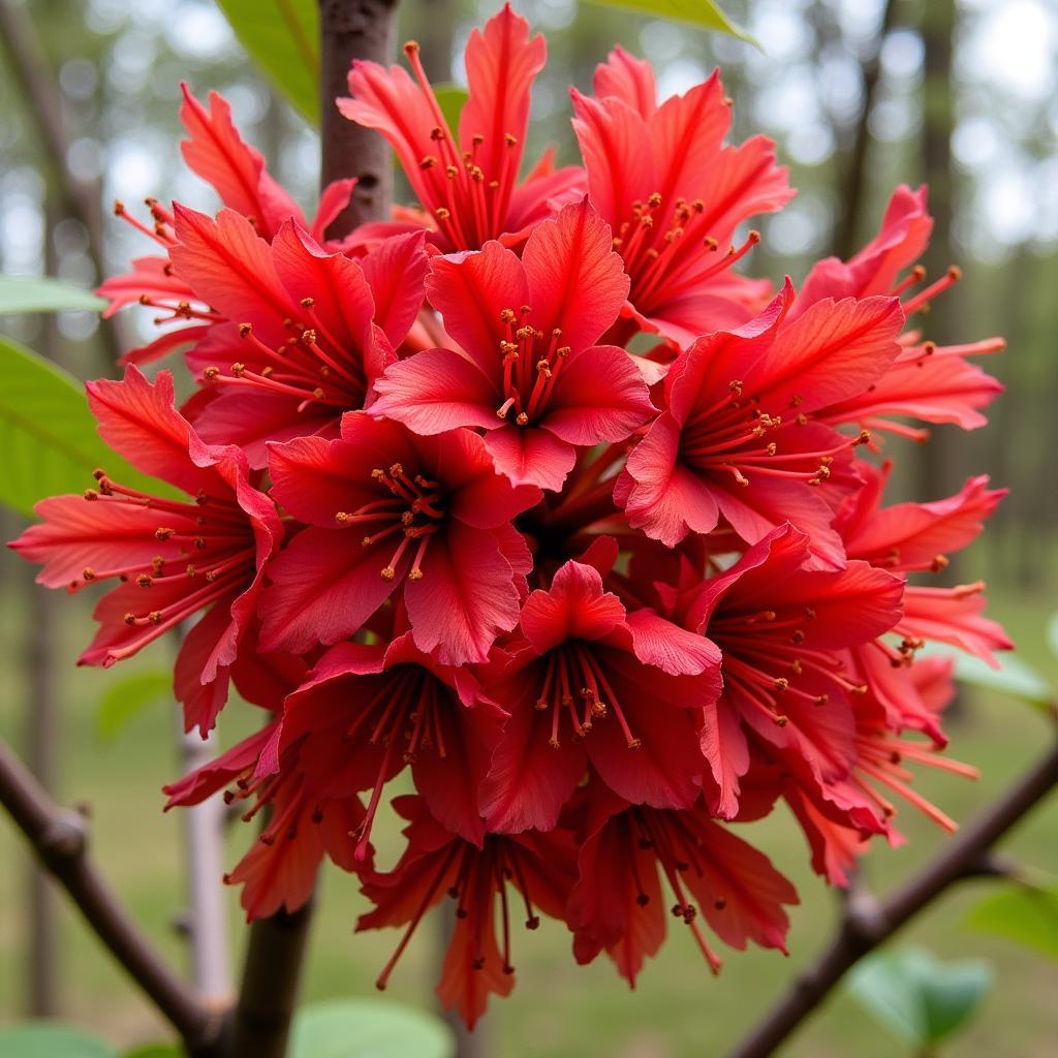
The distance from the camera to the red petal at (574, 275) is 0.286 m.
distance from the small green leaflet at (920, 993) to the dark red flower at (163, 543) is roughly 0.318 m
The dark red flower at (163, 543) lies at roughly 0.307 m from the camera.
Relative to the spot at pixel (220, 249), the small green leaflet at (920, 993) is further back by 0.227 m.
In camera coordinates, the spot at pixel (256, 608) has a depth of 0.282 m.
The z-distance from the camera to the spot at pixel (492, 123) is 0.323 m.
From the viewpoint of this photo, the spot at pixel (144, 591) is 0.309 m away.
